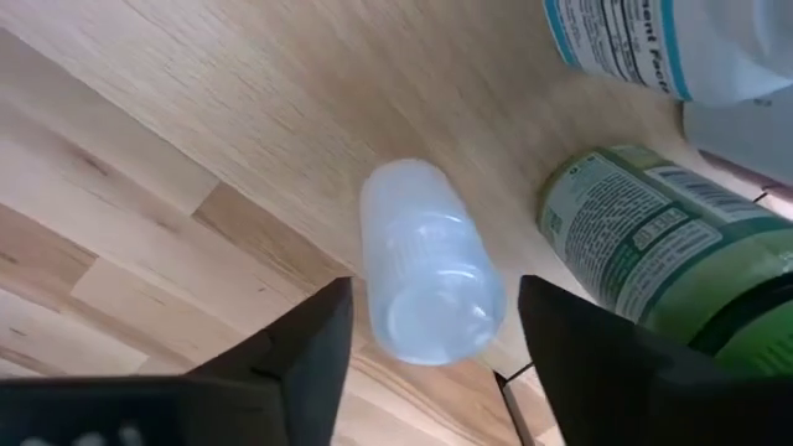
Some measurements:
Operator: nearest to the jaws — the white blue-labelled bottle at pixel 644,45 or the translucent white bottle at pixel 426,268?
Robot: The translucent white bottle
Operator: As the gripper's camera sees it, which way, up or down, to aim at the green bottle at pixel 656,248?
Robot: Up
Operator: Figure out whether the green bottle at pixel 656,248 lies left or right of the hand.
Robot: Right
